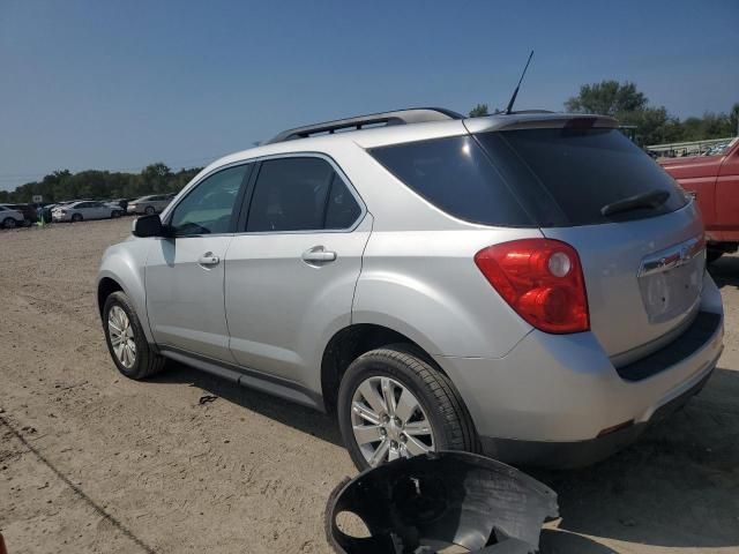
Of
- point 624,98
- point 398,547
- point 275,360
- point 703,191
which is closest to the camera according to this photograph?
point 398,547

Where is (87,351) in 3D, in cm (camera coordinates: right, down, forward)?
(-289, 76, 607)

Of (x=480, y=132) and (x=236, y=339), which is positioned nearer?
(x=480, y=132)

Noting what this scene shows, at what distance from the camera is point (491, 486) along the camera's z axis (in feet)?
8.22

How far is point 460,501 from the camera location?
102 inches

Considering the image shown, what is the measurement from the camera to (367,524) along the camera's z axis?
255cm

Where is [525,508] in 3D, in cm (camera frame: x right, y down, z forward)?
(64, 94, 242)

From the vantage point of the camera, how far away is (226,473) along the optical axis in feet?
11.1

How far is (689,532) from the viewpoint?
8.39 ft

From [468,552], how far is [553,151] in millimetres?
1788

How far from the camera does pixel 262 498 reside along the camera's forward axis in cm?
310

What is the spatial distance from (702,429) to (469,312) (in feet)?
6.41

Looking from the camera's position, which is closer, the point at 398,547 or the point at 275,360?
the point at 398,547

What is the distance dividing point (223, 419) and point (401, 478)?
1.94 meters

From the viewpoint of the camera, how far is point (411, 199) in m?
2.76

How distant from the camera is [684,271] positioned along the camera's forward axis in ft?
9.27

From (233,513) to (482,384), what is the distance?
1.46m

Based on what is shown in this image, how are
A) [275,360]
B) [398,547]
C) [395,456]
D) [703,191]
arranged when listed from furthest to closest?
[703,191] → [275,360] → [395,456] → [398,547]

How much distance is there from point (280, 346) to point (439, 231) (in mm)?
1261

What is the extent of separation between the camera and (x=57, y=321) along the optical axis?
7.57 m

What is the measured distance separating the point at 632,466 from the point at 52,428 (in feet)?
12.2

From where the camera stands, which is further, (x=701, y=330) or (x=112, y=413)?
(x=112, y=413)

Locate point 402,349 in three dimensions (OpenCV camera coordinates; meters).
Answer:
(0.15, 0.33, 2.74)
